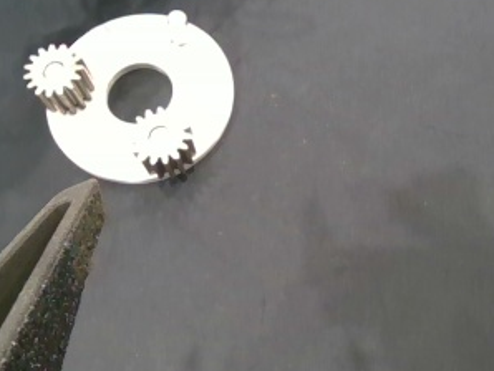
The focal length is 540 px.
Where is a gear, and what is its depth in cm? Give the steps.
Pixel: (58, 73)
Edges: (36, 55), (85, 104)
Apparent span = sqrt((85 - 36)^2 + (104 - 55)^2) = 69 px
Actual span ≈ 4.7 cm
Depth = focal length * actual span / apparent span = 540 * 4.7 / 69 = 36.8 cm
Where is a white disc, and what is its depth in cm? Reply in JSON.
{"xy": [146, 40], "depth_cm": 41.3}
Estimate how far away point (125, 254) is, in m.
0.368
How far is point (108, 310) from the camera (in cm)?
35.7
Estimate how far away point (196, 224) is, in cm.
37.3
